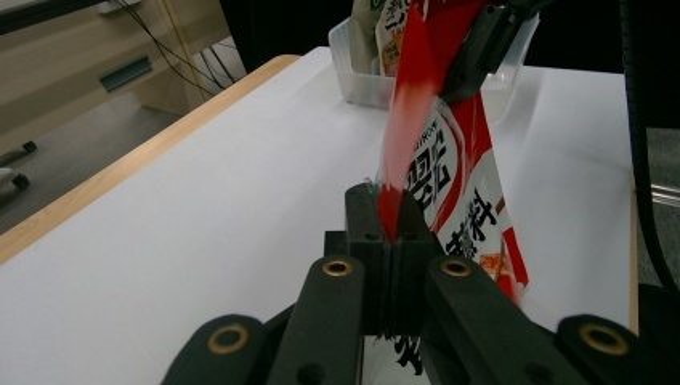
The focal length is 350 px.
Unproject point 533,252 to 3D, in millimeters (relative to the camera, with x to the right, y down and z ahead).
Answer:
(151, 47, 271)

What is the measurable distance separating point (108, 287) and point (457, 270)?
0.33m

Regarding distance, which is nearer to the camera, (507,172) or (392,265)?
(392,265)

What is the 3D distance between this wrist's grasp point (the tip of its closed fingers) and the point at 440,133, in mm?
62

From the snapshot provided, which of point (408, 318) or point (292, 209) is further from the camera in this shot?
point (292, 209)

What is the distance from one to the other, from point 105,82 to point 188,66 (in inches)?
14.21

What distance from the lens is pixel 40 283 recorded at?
0.31m

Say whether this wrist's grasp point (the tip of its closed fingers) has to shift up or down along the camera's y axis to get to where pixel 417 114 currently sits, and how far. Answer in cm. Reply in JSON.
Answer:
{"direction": "up", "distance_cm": 2.8}

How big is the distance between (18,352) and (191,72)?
1.53 meters

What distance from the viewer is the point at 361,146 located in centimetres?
40.7

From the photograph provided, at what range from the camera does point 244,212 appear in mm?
349

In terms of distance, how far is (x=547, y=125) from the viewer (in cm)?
38.7

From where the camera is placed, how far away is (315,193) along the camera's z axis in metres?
0.36

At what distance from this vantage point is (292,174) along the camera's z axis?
1.265ft

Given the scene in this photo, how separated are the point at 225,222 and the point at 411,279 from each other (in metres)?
0.29

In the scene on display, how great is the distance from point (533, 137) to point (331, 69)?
0.33 m

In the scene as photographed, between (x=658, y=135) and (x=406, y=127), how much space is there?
1596mm

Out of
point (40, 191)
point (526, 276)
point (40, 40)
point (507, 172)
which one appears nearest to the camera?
point (526, 276)

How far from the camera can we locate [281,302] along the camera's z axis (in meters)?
0.27

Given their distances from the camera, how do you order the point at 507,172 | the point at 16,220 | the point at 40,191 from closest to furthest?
the point at 507,172
the point at 16,220
the point at 40,191

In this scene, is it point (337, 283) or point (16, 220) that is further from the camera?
point (16, 220)

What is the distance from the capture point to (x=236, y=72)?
183.4 centimetres

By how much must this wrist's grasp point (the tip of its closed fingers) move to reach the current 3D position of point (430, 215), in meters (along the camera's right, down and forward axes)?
(0.031, 0.003, 0.042)

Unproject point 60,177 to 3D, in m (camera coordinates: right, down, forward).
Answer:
(-1.243, -0.067, 1.529)

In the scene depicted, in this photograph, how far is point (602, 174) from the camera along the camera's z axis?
0.32 meters

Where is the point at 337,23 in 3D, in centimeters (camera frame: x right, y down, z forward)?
(-1.0, -57.2, 117.3)

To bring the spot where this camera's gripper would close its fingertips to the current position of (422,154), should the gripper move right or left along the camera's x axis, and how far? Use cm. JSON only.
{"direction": "right", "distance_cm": 2.5}
